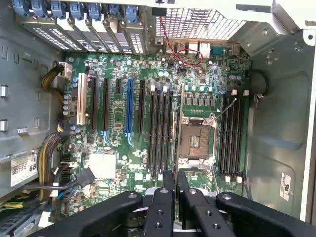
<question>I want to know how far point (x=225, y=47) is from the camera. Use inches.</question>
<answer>Around 13 inches.</answer>
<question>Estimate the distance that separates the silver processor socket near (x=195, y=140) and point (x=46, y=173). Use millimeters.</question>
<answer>Best guess: 233 millimeters.</answer>
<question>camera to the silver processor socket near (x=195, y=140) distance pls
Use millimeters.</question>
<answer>339 millimeters from the camera.</answer>
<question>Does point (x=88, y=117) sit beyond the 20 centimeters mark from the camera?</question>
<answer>yes</answer>
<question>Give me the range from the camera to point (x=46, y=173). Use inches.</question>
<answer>Its depth is about 10 inches.</answer>
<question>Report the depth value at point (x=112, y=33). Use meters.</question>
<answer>That's 0.25 meters.</answer>
